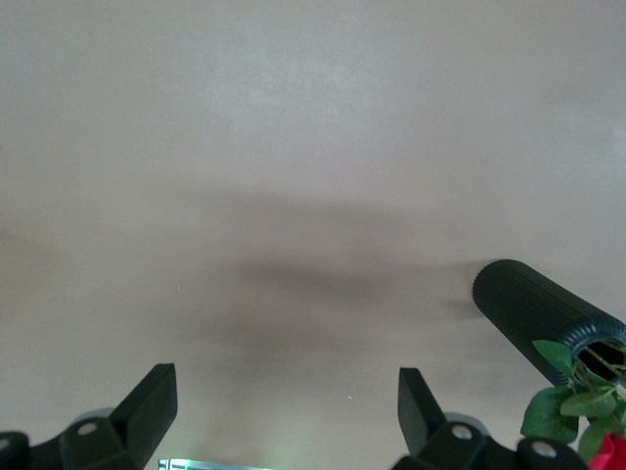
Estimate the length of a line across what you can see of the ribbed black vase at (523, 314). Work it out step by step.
True span ~ 18.4 cm
Edge pixels: (474, 285), (596, 358)
Apparent span = sqrt((596 - 474)**2 + (358 - 285)**2) = 142 px
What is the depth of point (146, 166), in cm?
49.9
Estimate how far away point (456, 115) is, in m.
0.50
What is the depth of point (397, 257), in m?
0.55
